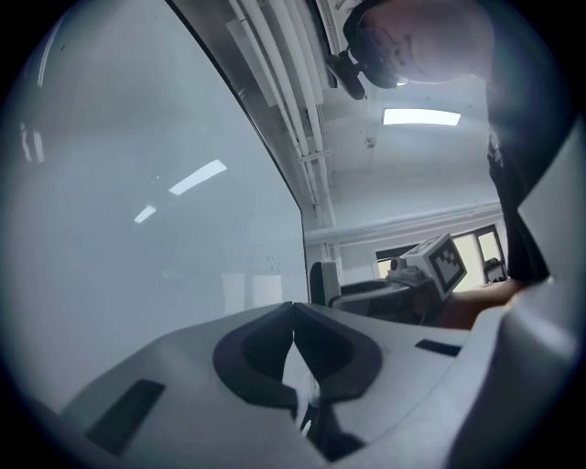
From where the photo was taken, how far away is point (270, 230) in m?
0.324

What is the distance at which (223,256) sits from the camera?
0.168 m

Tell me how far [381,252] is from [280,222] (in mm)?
2407

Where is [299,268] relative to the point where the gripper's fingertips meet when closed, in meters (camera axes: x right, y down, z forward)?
(0.015, 0.081, 0.418)

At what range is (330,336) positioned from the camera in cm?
6.6

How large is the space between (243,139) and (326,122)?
2.079 m

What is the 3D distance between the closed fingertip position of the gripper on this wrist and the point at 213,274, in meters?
0.109

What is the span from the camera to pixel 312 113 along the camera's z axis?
1.080 metres

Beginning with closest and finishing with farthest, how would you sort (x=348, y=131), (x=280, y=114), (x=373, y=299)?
(x=373, y=299)
(x=280, y=114)
(x=348, y=131)

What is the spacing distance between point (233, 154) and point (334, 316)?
0.917 ft

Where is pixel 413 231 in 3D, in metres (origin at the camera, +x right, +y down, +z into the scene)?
(2.259, -0.059, 2.139)

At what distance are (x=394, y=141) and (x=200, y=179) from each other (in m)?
2.985

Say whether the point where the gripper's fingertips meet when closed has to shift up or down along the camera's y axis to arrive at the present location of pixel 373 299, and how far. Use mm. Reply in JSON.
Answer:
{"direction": "down", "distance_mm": 20}

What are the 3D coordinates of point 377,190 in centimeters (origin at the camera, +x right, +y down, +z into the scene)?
(163.9, -87.0, 239.9)

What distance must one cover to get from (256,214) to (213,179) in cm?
11.7

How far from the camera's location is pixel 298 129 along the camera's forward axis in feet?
4.034

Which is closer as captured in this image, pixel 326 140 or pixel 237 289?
pixel 237 289

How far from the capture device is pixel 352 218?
2.292m

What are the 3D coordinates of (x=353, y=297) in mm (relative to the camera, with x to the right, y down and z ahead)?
(71, 74, 148)

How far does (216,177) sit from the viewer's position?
174 mm

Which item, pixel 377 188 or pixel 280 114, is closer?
pixel 280 114

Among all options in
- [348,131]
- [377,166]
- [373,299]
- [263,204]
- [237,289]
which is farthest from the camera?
[377,166]

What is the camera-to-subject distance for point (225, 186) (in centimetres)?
19.2

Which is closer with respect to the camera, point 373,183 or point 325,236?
point 325,236

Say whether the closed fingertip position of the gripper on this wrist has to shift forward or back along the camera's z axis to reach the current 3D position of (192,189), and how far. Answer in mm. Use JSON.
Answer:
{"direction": "forward", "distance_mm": 24}

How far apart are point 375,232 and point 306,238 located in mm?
1042

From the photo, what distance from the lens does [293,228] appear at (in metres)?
0.540
